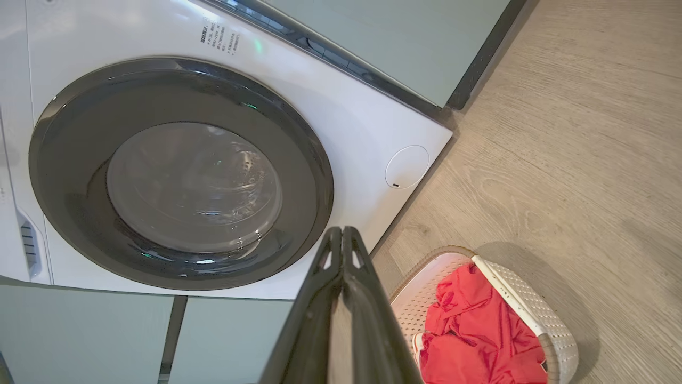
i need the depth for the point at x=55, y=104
0.356 m
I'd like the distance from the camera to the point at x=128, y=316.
0.630 m
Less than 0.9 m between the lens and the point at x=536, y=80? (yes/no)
Yes
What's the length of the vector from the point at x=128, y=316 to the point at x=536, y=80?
1.048 m
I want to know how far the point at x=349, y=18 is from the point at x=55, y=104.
0.456 m
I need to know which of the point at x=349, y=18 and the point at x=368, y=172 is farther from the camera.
The point at x=368, y=172
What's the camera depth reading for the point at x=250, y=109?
0.413 m
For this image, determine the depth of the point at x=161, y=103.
0.388 m
